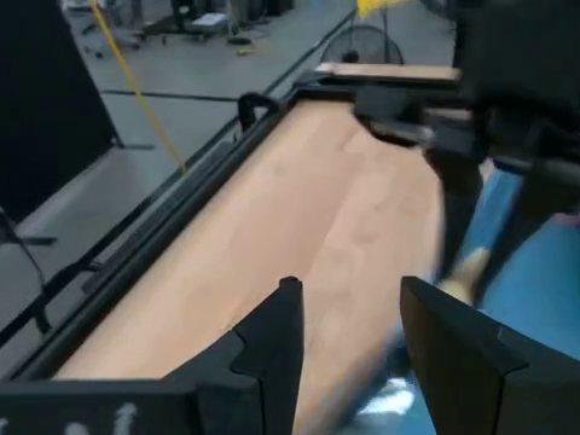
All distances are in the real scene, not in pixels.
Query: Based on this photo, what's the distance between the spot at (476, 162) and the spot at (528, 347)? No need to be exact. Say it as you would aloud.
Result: fifteen centimetres
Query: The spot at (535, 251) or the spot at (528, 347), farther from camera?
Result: the spot at (535, 251)
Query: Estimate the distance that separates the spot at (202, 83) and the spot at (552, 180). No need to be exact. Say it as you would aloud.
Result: three hundred six centimetres
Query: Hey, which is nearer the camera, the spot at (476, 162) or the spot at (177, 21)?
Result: the spot at (476, 162)
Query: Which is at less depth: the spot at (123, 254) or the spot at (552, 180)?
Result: the spot at (552, 180)
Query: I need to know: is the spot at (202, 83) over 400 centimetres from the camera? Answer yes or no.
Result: no
